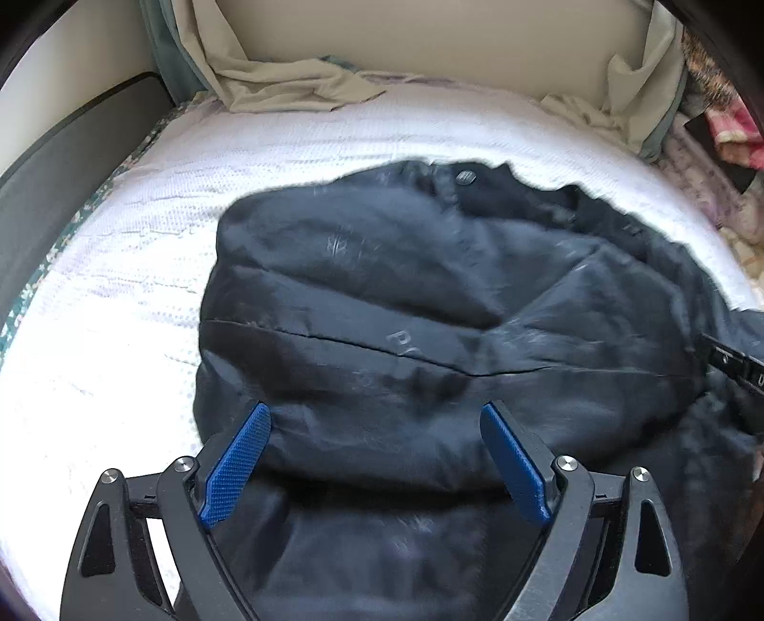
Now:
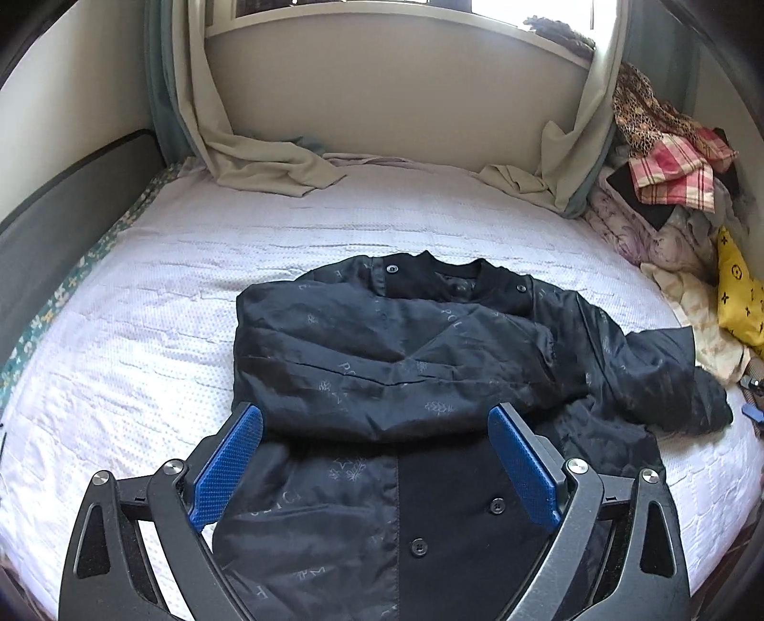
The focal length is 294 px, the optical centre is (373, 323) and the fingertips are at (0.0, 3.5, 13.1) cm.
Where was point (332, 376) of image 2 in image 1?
[375, 359]
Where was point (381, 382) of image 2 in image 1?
[465, 370]
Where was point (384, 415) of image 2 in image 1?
[471, 438]
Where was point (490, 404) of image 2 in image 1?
[631, 412]
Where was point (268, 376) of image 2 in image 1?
[247, 360]
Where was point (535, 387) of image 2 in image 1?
[673, 382]
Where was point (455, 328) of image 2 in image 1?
[579, 275]
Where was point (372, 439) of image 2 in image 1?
[448, 488]
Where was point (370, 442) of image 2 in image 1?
[446, 497]
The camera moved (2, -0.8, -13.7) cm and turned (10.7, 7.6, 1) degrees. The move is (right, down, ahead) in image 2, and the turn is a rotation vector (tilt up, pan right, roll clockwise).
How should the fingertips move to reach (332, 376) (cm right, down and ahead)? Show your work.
Match in image 1: (375, 359)
Lens distortion: small
Without the rotation = (375, 359) rotated by (-10.7, -7.6, -1) degrees = (336, 418)
Parallax in y = 418 − 376 = 42 px
Pixels from centre = 418 − 323 = 95 px
Depth = (focal length × move down − pixels from centre × move ahead) ÷ parallax = (294 × (-0.8) − 95 × (-13.7)) ÷ 42 = (-235.2 − (-1301.5)) ÷ 42 = 1066.3 ÷ 42 = 25.4 cm
Right of the camera = (x − centre x) × depth ÷ focal length = (332 − 373) × 25.4 ÷ 294 = -3.5 cm
Down from the camera = (y − centre y) × depth ÷ focal length = (376 − 323) × 25.4 ÷ 294 = 4.6 cm
Offset = (right, down, depth) − fingertips = (-3.5, 4.6, 25.4) − (0.0, 3.5, 13.1) = (-3.5, 1.1, 12.3) cm
Is that point where the fingertips would close? no
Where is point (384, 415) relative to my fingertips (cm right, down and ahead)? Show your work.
Match in image 1: (471, 438)
Lens distortion: small
Without the rotation = (471, 438) rotated by (-10.7, -7.6, -1) degrees = (439, 500)
Parallax in y = 500 − 415 = 85 px
Pixels from centre = 500 − 323 = 177 px
Depth = (focal length × move down − pixels from centre × move ahead) ÷ parallax = (294 × (-0.8) − 177 × (-13.7)) ÷ 85 = (-235.2 − (-2424.9)) ÷ 85 = 2189.7 ÷ 85 = 25.8 cm
Right of the camera ≈ 1.0 cm
Down from the camera ≈ 8.4 cm
Offset = (right, down, depth) − fingertips = (1.0, 8.4, 25.8) − (0.0, 3.5, 13.1) = (1.0, 4.9, 12.7) cm
Is that point where the fingertips would close? no
